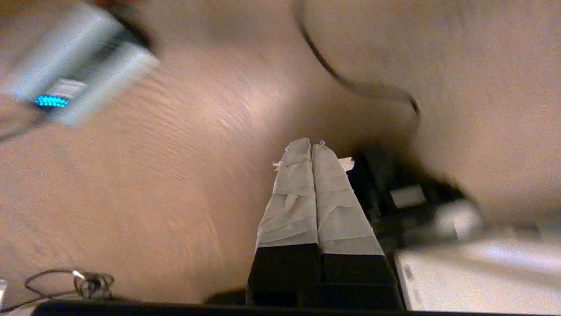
Operator: The spot at [247, 146] and the spot at [469, 67]: distance in inches? No need to be exact.
Robot: 23
Operator: I need to know which is nearer the camera, the spot at [134, 82] or the spot at [247, 146].
Robot: spot at [134, 82]
Operator: Find the distance between the spot at [469, 67] and the camera. Measure in inches. No need to be exact.
Robot: 28
Operator: I want to know how far the spot at [93, 64] is from the camera. Measure in inches. No need to be exact.
Robot: 17
Operator: i need the depth for the spot at [79, 152]
Measure in inches. No need to be exact.
Robot: 23
Operator: Give me the range from the camera to the spot at [406, 56]. Measure in inches. No need to be exact.
Robot: 25
Operator: Given 12 inches, is the spot at [4, 202] nearer the camera than that? Yes or no?
Robot: No.
